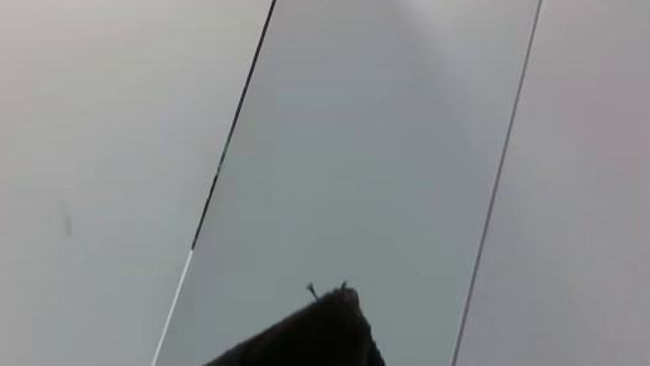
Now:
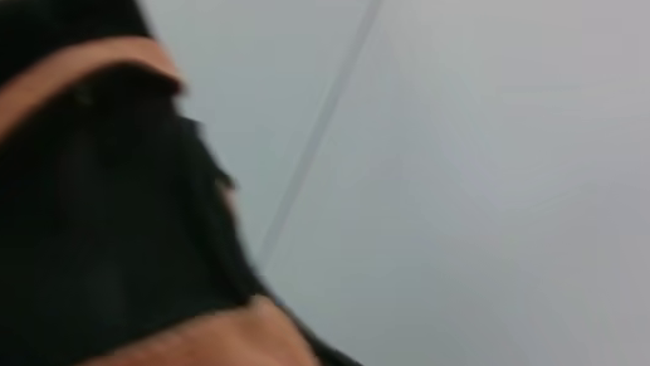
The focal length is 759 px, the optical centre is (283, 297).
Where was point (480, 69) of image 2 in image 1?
[621, 264]
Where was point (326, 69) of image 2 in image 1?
[456, 284]
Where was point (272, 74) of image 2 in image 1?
[402, 296]
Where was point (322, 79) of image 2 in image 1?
[454, 295]
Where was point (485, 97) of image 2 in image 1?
[634, 292]
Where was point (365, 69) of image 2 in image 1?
[496, 279]
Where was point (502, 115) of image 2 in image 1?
out of view
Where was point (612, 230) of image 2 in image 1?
out of view
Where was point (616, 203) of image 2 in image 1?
out of view
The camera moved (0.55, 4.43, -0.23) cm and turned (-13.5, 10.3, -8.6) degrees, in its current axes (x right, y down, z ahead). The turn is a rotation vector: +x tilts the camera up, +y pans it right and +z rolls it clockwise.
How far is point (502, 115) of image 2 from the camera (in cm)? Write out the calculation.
In image 1: out of view, so can't triangulate
Depth by eye ≈ 56.9 cm
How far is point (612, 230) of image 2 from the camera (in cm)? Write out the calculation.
In image 1: out of view, so can't triangulate
Depth by eye ≈ 51.0 cm
